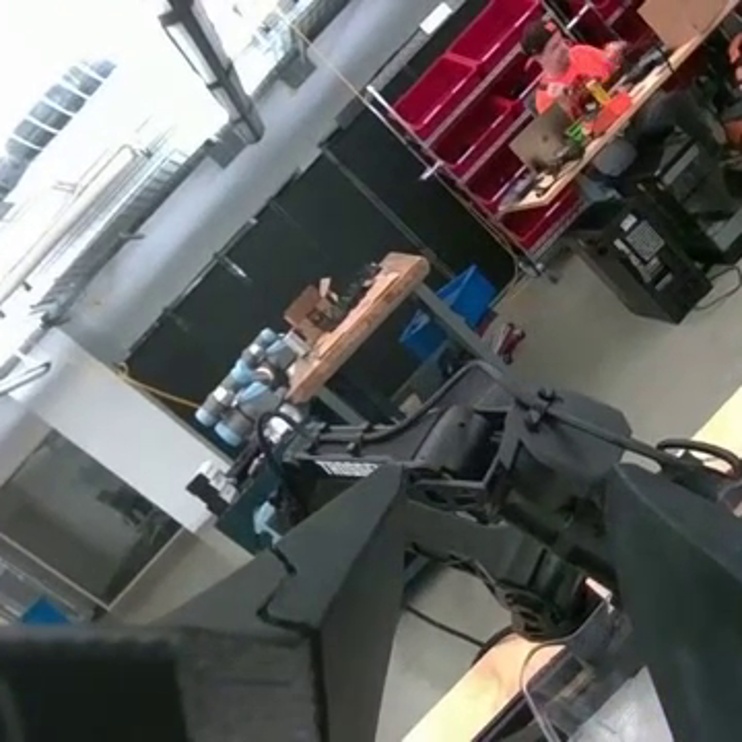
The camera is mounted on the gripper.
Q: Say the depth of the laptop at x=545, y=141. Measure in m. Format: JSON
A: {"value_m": 3.135}
